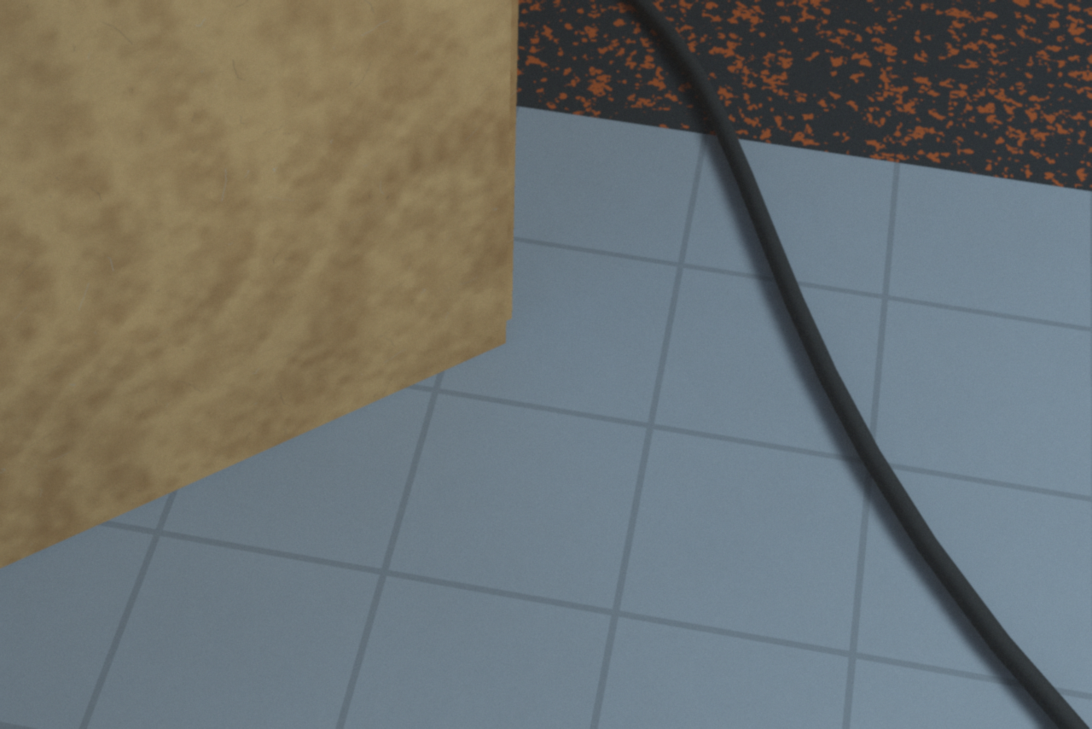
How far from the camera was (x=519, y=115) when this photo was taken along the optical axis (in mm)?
326

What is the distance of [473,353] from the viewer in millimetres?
290

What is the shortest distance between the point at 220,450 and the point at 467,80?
0.230ft

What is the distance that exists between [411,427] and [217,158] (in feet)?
0.221

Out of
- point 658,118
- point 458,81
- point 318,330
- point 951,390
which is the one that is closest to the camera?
point 458,81

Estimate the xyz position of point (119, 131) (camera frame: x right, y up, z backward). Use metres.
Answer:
(-0.051, 0.028, -0.216)

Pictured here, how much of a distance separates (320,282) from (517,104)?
0.084 m

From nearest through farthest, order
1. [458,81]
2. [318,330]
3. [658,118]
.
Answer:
[458,81]
[318,330]
[658,118]

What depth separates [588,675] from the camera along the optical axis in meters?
0.255

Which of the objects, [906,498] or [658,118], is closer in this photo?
[906,498]

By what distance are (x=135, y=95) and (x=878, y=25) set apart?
0.572 feet

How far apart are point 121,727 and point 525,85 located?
0.463 feet

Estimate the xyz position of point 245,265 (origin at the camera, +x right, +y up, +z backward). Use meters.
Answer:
(-0.041, 0.014, -0.245)

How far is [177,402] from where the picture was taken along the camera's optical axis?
0.847 ft

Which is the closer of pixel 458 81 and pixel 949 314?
pixel 458 81

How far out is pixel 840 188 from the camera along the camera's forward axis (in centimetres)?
31.7

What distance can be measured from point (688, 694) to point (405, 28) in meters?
0.100

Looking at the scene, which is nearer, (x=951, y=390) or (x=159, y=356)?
(x=159, y=356)

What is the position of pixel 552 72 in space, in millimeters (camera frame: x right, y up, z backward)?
(1, 54, -333)

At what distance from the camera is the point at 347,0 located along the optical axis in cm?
22.1

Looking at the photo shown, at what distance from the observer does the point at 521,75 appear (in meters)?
0.332

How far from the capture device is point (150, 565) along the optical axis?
0.265 meters

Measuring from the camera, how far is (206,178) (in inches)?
9.04
